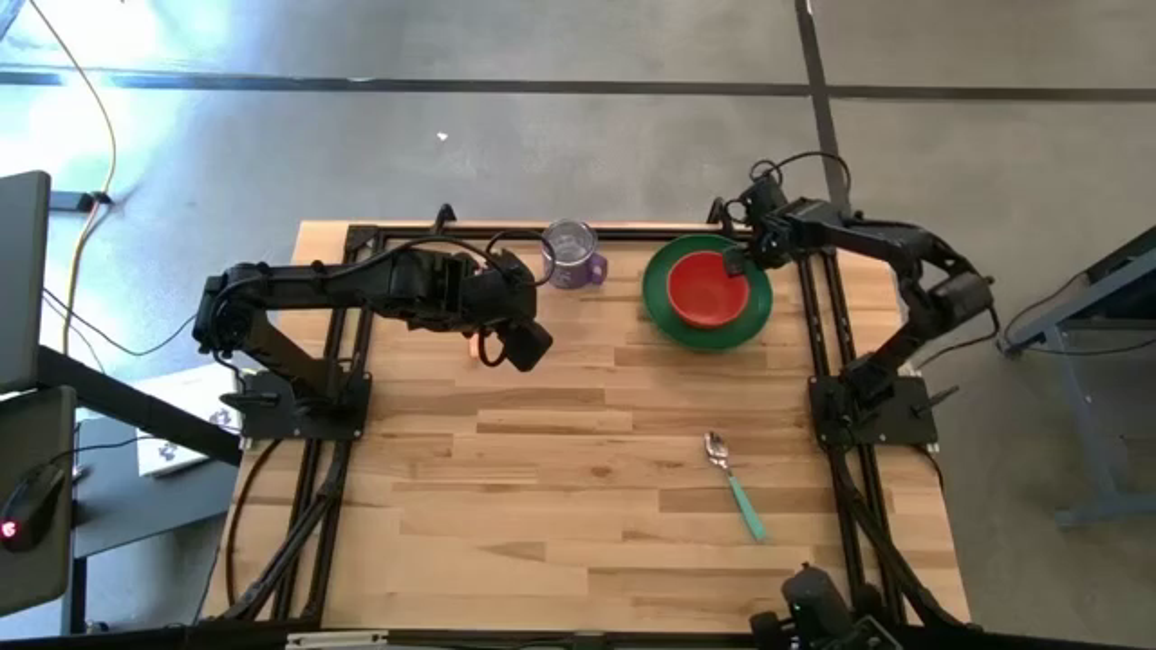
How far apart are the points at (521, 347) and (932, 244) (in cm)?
53.7
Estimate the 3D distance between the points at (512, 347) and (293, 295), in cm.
26.9
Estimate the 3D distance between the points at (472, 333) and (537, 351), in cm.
8.7
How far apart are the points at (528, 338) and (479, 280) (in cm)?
13.5
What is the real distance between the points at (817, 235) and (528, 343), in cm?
45.9
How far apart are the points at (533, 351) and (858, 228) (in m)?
0.474
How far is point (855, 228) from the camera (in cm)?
79.0
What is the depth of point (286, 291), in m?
0.622
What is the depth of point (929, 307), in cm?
69.4
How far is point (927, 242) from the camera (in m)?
0.717
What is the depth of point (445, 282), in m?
0.802
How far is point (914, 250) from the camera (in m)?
0.713
